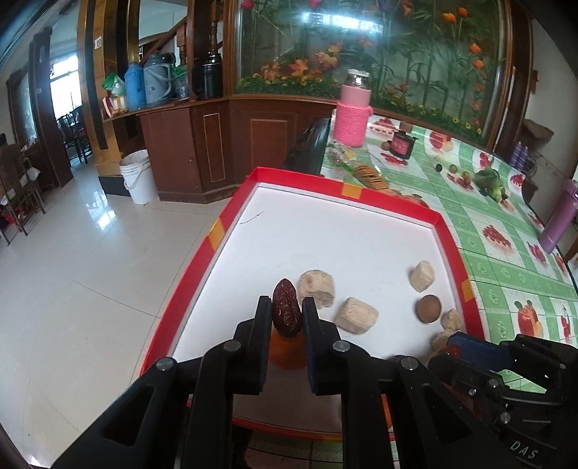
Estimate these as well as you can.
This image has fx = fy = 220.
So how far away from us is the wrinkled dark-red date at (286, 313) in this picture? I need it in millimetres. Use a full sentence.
The distance from the camera to the wrinkled dark-red date at (286, 313) comes out to 113 millimetres.
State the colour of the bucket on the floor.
White
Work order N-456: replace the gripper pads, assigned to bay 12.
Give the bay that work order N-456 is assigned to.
Work order N-456 is assigned to bay 12.
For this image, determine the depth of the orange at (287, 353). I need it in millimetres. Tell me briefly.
The depth of the orange at (287, 353) is 116 millimetres.
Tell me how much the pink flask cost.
I can't tell what the flask cost from a photo.
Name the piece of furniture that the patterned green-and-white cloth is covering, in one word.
Table
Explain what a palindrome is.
A palindrome is a word or phrase that reads the same forwards and backwards, such as "level".
